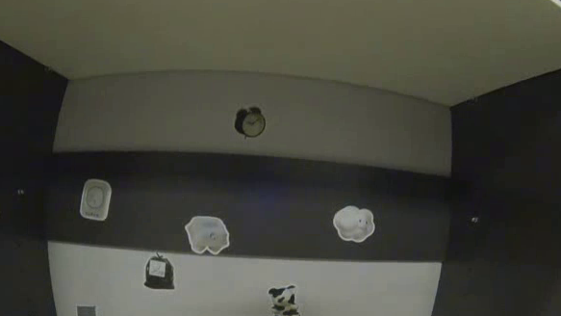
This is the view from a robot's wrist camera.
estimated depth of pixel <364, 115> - 13.4in.
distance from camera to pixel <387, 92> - 13.8in.
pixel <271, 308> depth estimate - 11.3in.
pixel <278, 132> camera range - 12.8in.
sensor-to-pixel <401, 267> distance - 12.2in.
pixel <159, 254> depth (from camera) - 11.4in.
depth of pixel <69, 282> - 10.7in.
